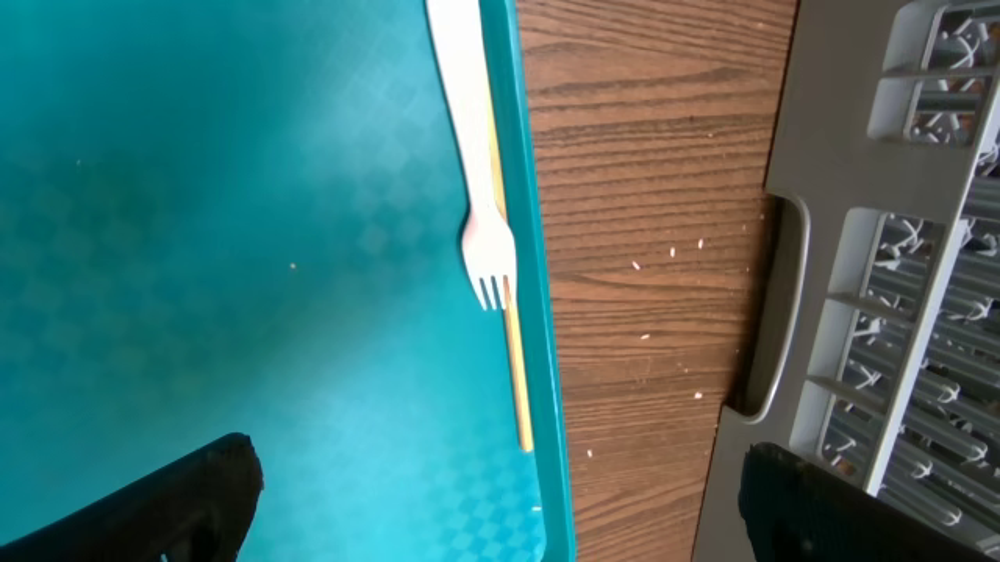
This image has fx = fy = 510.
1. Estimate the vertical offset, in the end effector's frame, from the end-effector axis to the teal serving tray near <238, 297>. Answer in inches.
1.4 inches down
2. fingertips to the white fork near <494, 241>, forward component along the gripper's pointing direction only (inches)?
6.3 inches
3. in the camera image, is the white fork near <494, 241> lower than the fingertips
no
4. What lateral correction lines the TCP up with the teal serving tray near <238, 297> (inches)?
4.7 inches left
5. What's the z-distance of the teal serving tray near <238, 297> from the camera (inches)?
9.0 inches
